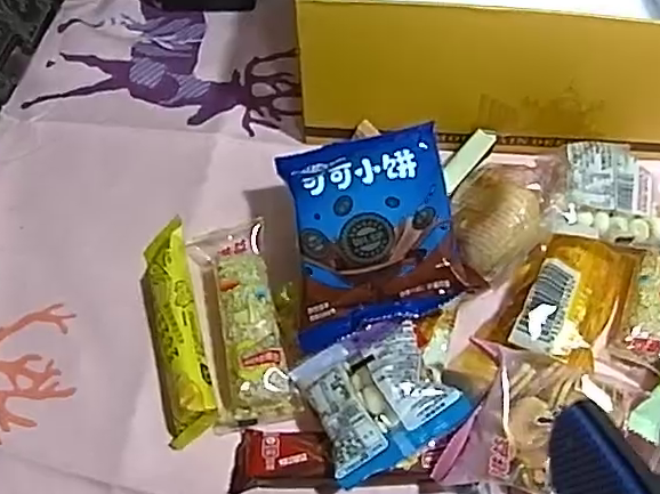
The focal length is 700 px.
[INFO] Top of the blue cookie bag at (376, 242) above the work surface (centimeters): 7
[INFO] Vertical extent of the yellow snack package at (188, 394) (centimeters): 2
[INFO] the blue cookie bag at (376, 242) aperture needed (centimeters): 8
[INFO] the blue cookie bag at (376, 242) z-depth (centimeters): 36
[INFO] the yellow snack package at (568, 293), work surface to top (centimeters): 4
